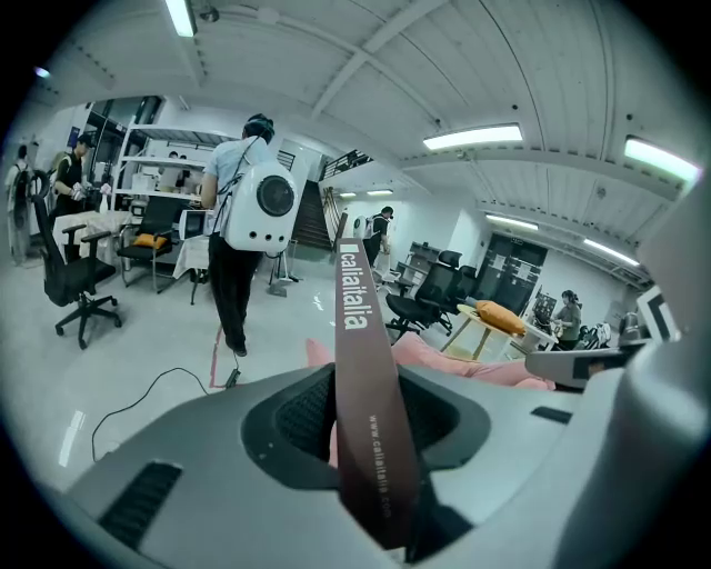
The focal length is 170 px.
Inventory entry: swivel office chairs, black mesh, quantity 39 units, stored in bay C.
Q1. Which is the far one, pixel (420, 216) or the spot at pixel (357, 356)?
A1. Pixel (420, 216) lies farther out.

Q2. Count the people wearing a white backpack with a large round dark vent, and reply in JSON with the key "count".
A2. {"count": 1}

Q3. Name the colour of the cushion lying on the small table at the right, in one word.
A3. Orange

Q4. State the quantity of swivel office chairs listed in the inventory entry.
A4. The entry lists 39 units of swivel office chairs.

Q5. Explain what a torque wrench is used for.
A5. A torque wrench is used to tighten bolts or nuts to a specific torque.

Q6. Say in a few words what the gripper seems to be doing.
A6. Holding a brown branded strip

